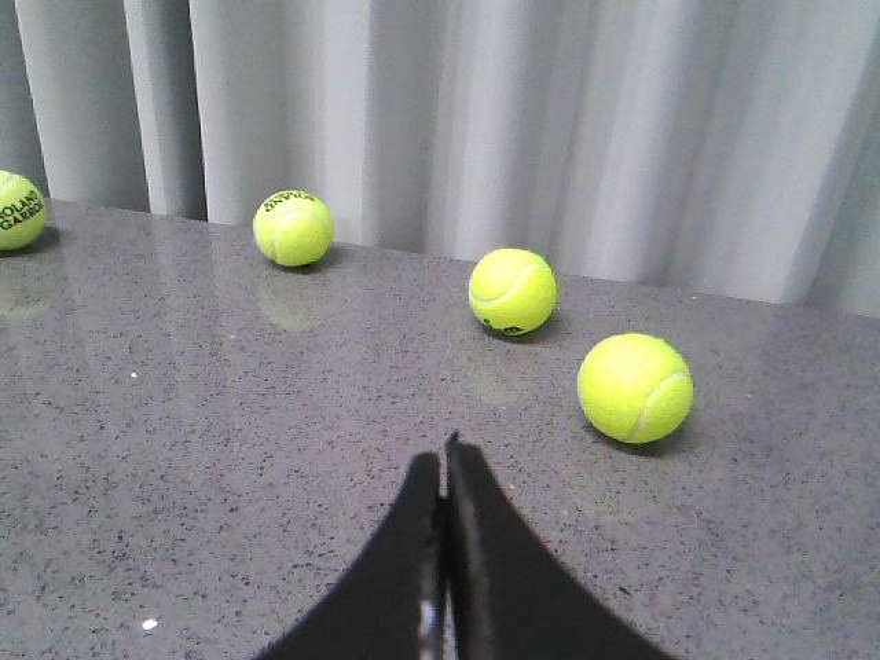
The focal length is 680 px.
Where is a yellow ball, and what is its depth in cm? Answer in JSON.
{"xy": [634, 378], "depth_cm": 39.1}
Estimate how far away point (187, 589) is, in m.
0.31
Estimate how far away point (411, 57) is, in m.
0.60
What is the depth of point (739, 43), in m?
0.56
